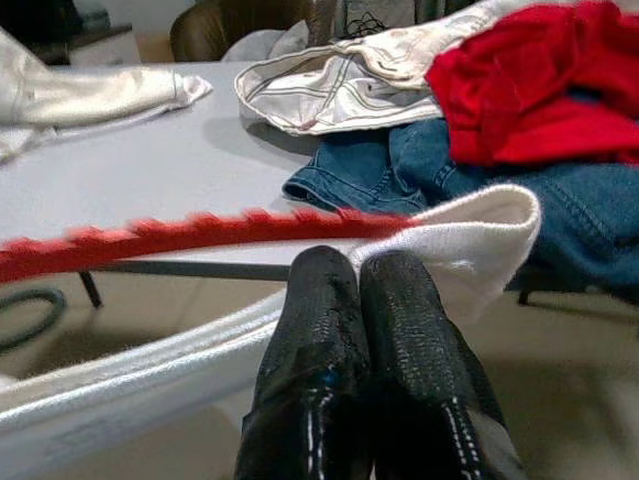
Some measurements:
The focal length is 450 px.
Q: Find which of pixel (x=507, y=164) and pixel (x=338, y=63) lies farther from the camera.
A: pixel (x=338, y=63)
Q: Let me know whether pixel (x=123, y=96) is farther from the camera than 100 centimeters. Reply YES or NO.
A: NO.
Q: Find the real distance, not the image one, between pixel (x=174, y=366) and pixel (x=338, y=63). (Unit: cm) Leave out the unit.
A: 46.8
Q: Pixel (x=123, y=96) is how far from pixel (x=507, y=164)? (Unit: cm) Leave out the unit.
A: 55.1
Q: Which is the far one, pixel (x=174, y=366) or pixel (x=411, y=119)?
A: pixel (x=411, y=119)
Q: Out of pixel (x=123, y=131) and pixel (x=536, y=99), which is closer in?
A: pixel (x=536, y=99)
